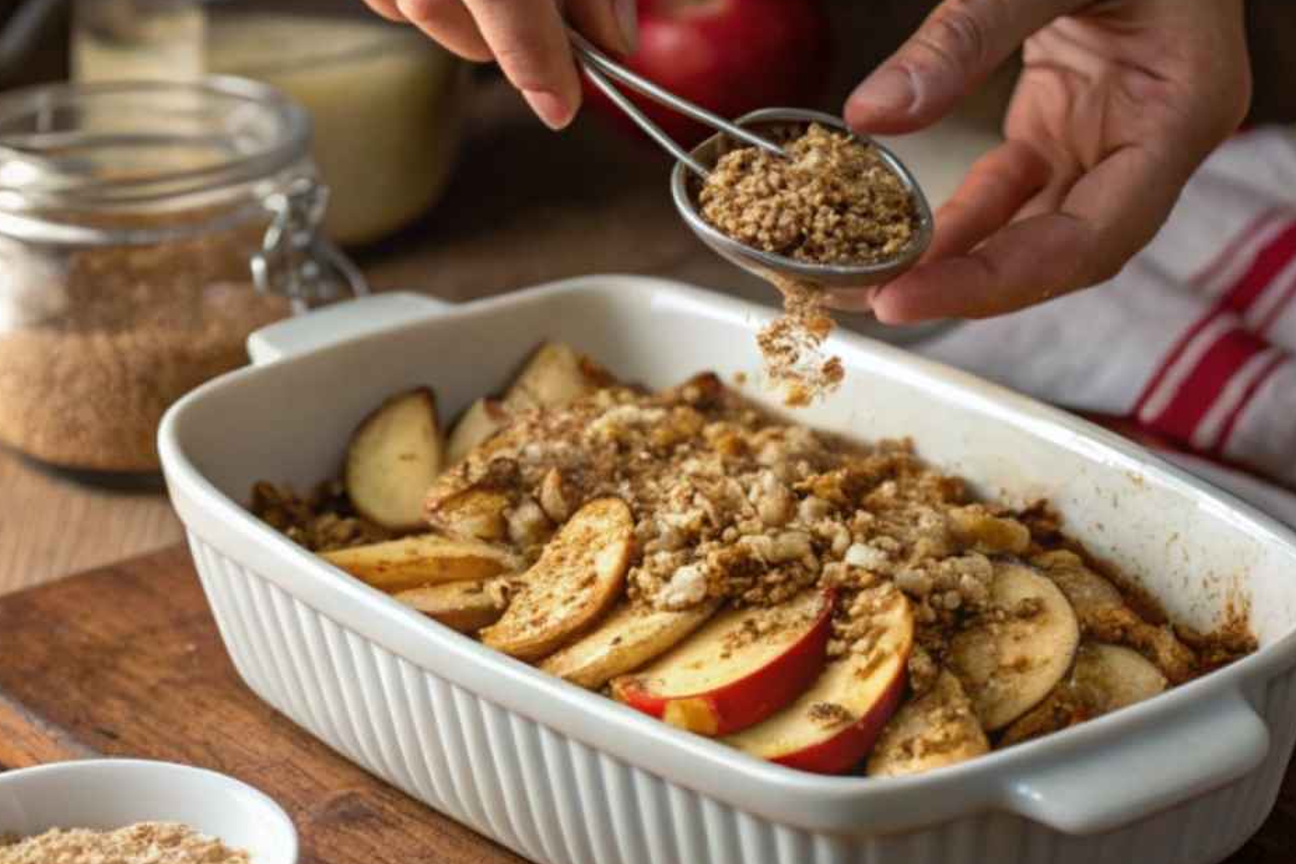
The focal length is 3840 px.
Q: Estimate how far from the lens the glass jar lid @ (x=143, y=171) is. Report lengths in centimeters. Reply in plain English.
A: 107.7 cm or so.
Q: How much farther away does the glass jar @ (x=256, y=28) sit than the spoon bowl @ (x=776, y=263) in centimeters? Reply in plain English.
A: Just about 29.0 cm.
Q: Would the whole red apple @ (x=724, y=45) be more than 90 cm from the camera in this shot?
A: Yep
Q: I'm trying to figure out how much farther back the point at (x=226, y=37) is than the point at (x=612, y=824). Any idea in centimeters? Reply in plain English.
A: It's 34.7 cm farther away.
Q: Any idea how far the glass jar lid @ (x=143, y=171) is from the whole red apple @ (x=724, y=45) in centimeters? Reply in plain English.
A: I'd say 21.6 cm.
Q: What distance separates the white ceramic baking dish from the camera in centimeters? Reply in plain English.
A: Around 77.1 cm.
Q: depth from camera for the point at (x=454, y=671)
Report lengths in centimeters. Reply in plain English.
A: Close to 80.6 cm.
